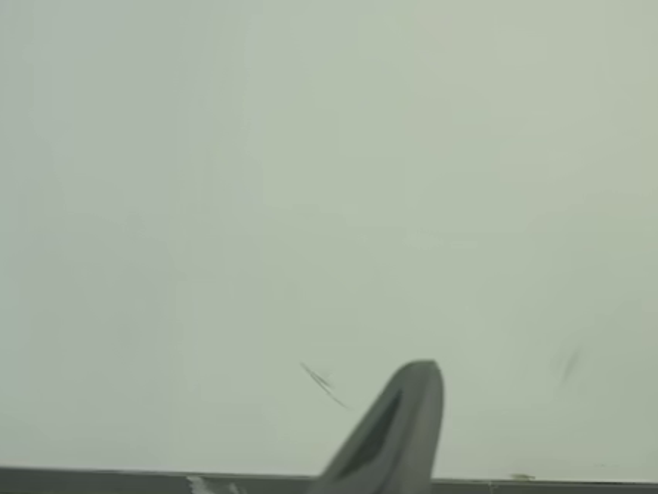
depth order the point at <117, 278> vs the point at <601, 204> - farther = The point at <117, 278>
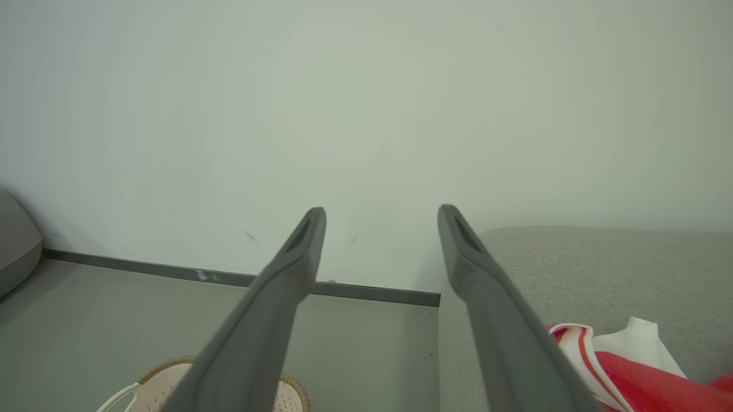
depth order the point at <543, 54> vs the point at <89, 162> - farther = The point at <89, 162>
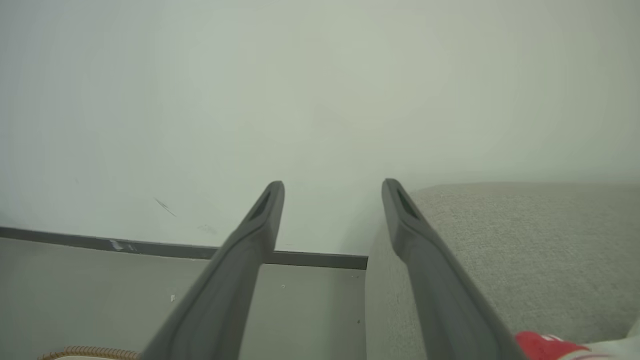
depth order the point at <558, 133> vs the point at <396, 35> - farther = The point at <558, 133>
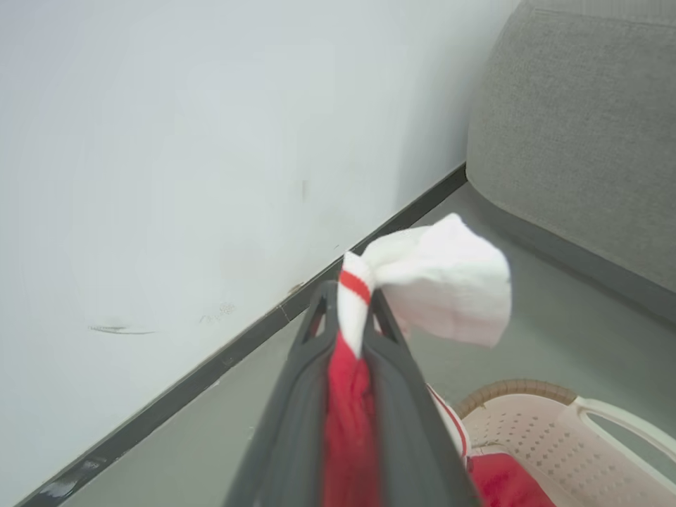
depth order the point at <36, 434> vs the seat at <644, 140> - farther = The point at <36, 434>
